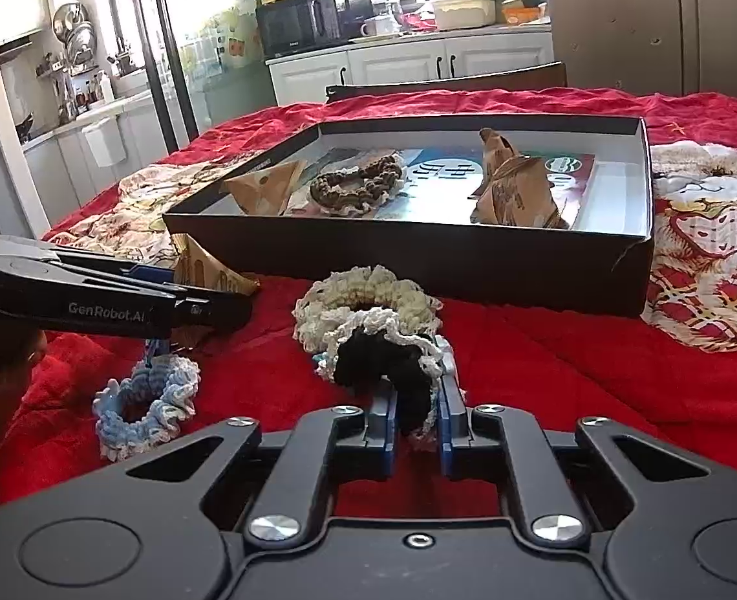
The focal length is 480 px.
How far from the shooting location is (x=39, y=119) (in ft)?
10.206

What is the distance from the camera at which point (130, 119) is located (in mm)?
2430

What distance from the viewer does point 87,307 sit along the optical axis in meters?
0.170

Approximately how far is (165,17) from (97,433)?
78.84 inches

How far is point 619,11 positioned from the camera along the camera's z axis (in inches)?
40.48

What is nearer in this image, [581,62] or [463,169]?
[463,169]

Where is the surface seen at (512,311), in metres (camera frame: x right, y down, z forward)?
(0.068, 0.006, 0.222)

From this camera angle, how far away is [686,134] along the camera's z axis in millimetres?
369

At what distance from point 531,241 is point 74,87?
414.7 cm

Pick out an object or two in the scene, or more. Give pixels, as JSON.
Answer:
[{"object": "blue scrunchie", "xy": [145, 404]}]

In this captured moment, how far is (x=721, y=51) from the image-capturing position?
3.059 ft

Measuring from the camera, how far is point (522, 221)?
246mm

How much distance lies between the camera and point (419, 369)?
0.133 meters

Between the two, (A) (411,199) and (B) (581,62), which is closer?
(A) (411,199)

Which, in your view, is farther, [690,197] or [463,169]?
[463,169]

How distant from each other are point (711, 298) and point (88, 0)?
4387 millimetres

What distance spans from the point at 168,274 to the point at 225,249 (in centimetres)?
5.5

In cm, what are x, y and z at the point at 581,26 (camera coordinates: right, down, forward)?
(59.1, -77.4, 111.1)
